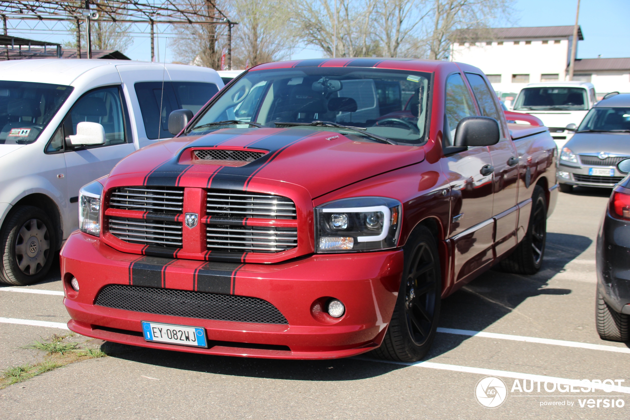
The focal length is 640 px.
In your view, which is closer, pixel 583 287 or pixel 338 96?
pixel 338 96

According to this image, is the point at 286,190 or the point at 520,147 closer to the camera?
the point at 286,190

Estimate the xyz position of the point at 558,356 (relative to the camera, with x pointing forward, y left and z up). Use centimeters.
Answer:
(414, -158, -95)

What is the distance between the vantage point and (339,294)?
3.21 meters

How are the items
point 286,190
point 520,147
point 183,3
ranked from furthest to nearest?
point 183,3 → point 520,147 → point 286,190

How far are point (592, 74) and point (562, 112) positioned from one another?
6304cm

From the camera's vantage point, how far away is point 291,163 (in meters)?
3.52

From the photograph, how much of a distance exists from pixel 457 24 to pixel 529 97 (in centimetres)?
3061

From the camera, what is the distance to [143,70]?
23.3ft

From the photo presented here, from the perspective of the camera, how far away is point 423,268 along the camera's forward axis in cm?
386

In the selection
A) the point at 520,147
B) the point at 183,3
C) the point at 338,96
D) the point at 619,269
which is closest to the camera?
the point at 619,269

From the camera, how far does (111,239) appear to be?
12.0 ft

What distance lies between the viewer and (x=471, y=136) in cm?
431

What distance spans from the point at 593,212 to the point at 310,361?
8.39 metres

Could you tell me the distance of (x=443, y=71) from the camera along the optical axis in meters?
4.77

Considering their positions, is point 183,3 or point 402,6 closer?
point 183,3

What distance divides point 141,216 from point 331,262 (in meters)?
1.11

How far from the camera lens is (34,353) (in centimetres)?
399

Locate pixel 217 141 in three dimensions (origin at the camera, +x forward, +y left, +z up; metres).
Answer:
(3.90, 0.59, 0.42)

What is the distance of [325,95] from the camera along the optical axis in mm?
4637

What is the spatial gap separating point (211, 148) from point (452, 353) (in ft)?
6.56

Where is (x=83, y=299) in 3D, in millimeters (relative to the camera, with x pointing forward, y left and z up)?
(3580, 1294, -501)

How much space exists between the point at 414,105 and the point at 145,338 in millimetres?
2368
